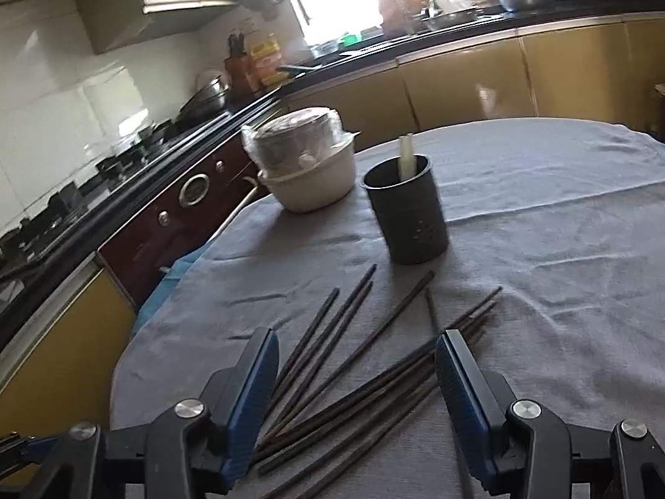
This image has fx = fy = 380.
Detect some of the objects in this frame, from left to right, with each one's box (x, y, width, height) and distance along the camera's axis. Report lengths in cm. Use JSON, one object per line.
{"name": "dark wooden chopstick", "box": [252, 287, 248, 179], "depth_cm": 28.3}
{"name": "white plastic container", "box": [258, 133, 98, 80], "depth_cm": 61.6}
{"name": "dark gray cup", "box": [362, 155, 86, 110], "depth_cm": 39.3}
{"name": "metal bowl", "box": [424, 8, 55, 23], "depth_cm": 123.6}

